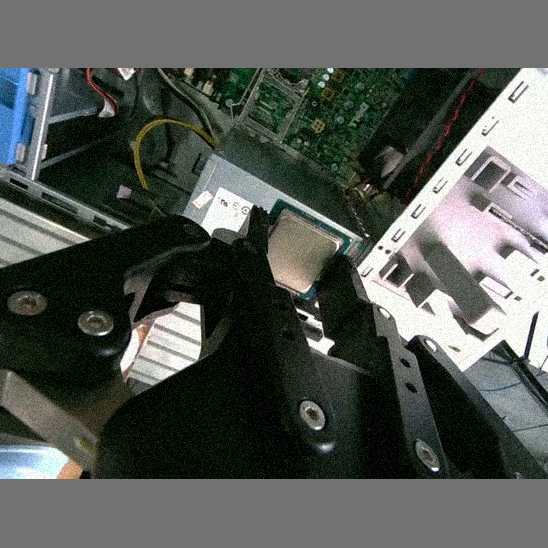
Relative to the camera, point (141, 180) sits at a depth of 0.32 m.
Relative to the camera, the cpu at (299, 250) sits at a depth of 0.15 m.
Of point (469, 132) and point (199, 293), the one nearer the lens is point (199, 293).
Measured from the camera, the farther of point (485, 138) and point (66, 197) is point (66, 197).
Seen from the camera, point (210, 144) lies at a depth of 0.35 m.
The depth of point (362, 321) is 0.12 m.
